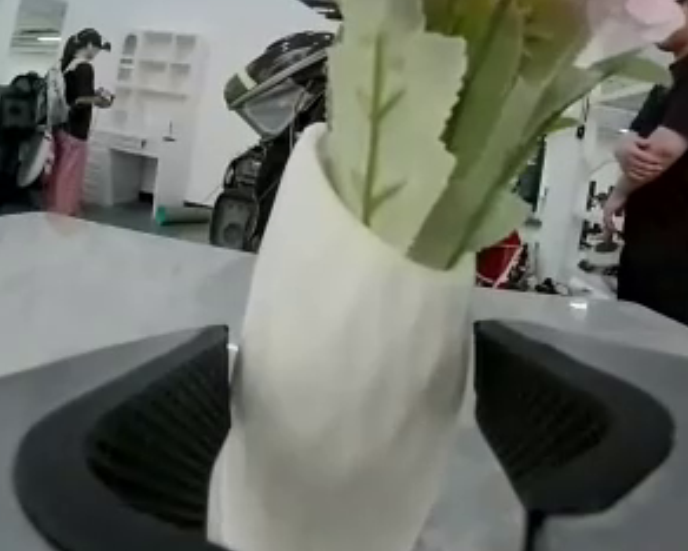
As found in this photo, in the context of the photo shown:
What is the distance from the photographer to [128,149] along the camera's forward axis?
114.30 inches

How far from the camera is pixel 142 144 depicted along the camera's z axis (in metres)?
2.871

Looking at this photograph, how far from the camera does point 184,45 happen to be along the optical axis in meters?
2.827

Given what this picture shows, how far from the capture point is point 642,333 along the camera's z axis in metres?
0.450

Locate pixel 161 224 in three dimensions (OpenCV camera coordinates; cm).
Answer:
(-164.8, -38.6, 302.7)

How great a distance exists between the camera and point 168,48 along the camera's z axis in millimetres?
2829

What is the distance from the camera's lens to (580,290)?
235.0cm

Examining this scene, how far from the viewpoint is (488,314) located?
1.595 ft

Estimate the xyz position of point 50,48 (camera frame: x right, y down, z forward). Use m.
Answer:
(-5.235, -3.498, 4.274)

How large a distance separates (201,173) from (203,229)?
1.976 feet

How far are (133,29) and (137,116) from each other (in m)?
0.972

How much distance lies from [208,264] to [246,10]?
346.8cm

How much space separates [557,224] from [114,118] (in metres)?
4.217

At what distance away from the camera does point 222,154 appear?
3254mm

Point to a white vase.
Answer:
(347, 413)
